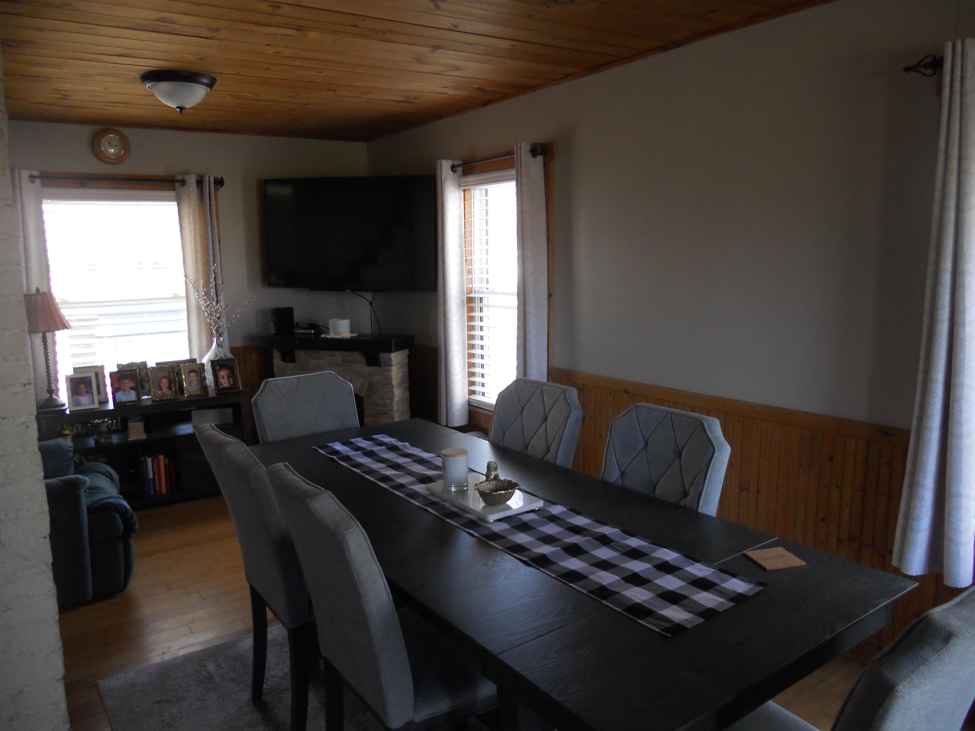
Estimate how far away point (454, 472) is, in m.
2.320
